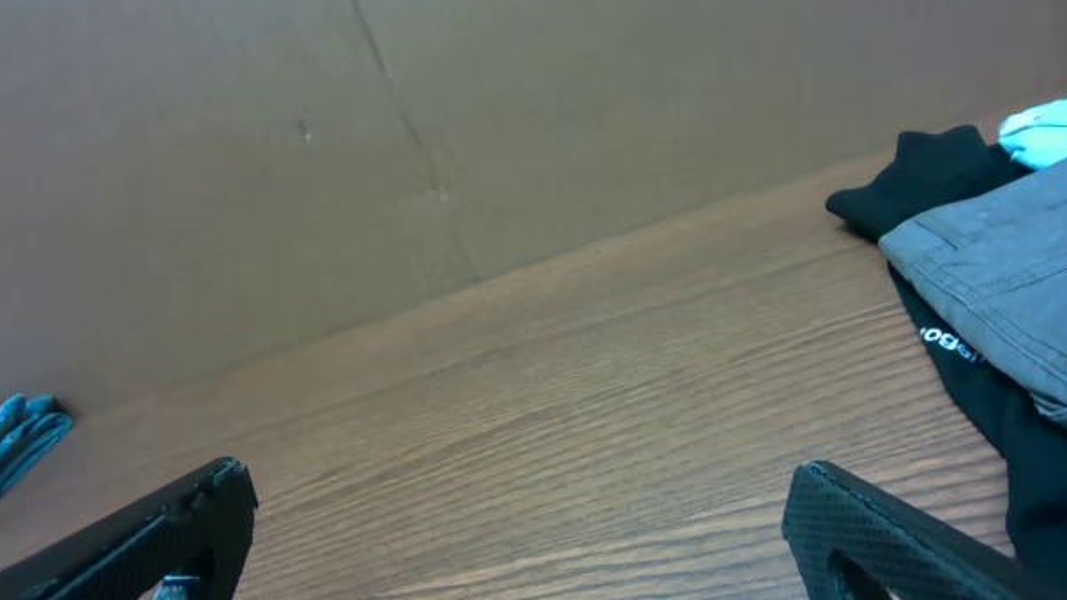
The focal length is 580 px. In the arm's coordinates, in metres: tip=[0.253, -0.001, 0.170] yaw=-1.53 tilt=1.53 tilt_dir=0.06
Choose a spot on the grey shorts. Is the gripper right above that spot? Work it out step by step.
Grey shorts: at (990, 255)
Going straight down, the gripper lands: below the image
Offset right in the image ≈ 0.235 m
Offset up in the image ≈ 0.239 m
Image right, in the arm's axes = (cos(yaw), sin(yaw)) = (cos(-1.53), sin(-1.53)) = (0.041, -0.999)
Image up, in the arm's axes = (-sin(yaw), cos(yaw)) = (0.999, 0.041)
Move = offset right * image right + offset up * image up = 0.235 * (0.041, -0.999) + 0.239 * (0.999, 0.041) = (0.248, -0.225) m
New position = tip + move = (0.253, -0.001) + (0.248, -0.225) = (0.501, -0.226) m
Distance to move = sqrt(0.248^2 + (-0.225)^2) = 0.335 m
Lined up (within 0.02 m)? 0.335 >= 0.02, so no
